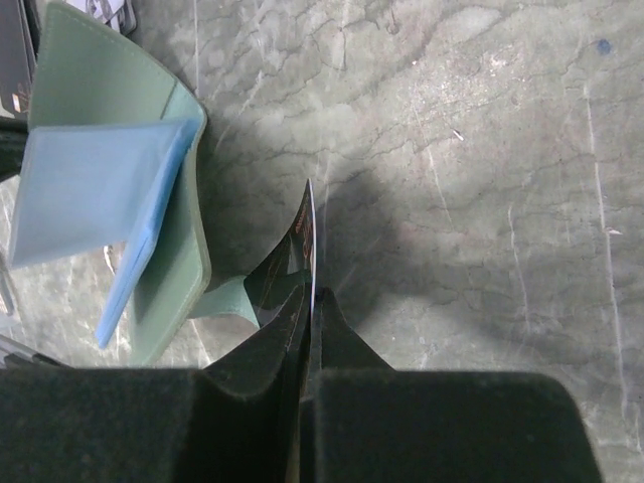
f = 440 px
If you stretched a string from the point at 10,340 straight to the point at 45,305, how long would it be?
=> 14.8 centimetres
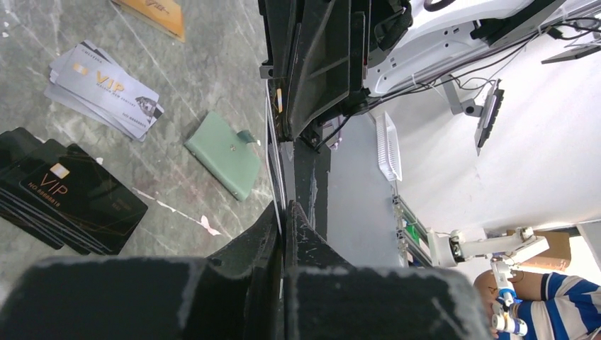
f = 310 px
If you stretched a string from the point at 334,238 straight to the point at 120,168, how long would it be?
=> 41.0 centimetres
